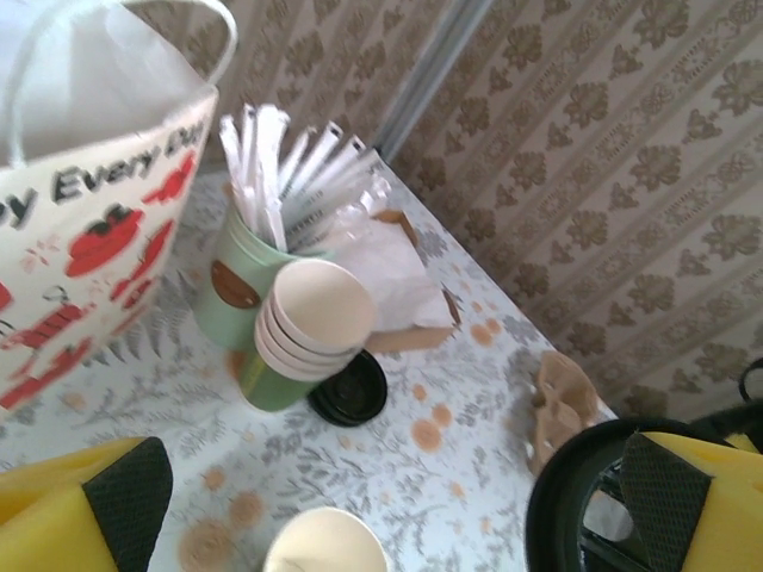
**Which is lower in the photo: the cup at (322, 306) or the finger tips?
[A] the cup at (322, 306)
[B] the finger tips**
B

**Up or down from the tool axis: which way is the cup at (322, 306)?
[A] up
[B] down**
B

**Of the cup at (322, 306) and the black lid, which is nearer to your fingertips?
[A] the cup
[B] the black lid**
A

